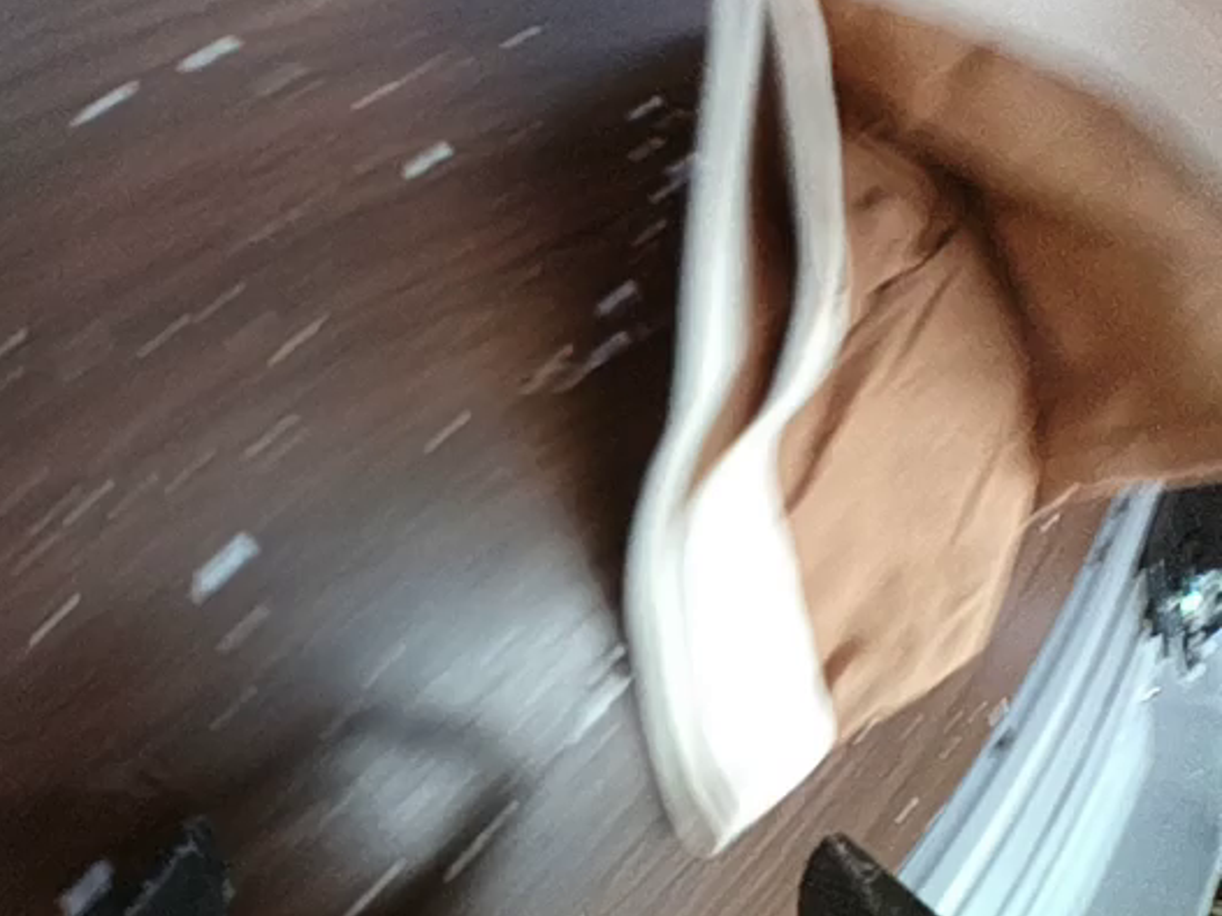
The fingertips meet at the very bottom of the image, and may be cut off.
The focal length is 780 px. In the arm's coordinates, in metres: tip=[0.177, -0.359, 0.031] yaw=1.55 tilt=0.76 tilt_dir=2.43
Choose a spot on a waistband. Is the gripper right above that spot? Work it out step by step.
Waistband: at (736, 601)
Where the gripper would land: (435, 835)
Offset right in the image ≈ 0.058 m
Offset up in the image ≈ 0.036 m
Image right, in the arm's axes = (cos(yaw), sin(yaw)) = (cos(1.55), sin(1.55)) = (0.021, 1.000)
Image up, in the arm's axes = (-sin(yaw), cos(yaw)) = (-1.000, 0.021)
Move = offset right * image right + offset up * image up = 0.058 * (0.021, 1.000) + 0.036 * (-1.000, 0.021) = (-0.035, 0.059) m
Target = tip + move = (0.177, -0.359) + (-0.035, 0.059) = (0.142, -0.300) m
Distance to move = sqrt((-0.035)^2 + 0.059^2) = 0.069 m
Lined up (within 0.02 m)? 0.069 >= 0.02, so no
